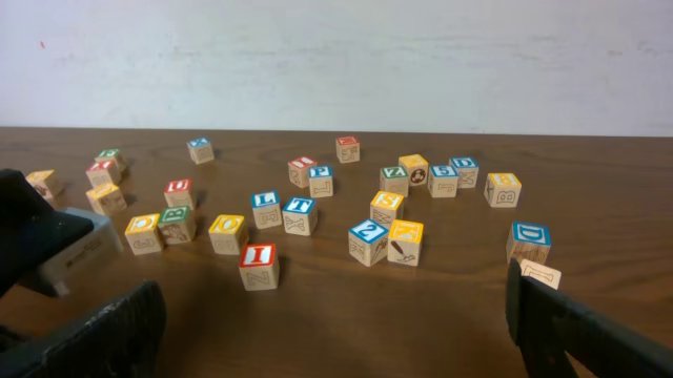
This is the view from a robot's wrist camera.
If the wooden cube at (258, 267) is to end up where the J-marked block at (529, 242) is now, must it go right or left in the camera view?
A: right B: left
A

To swap the places of the J-marked block at (529, 242) and the wooden cube at (258, 267), which way in the image must the J-marked block at (529, 242) move, left or right?
A: right B: left
B

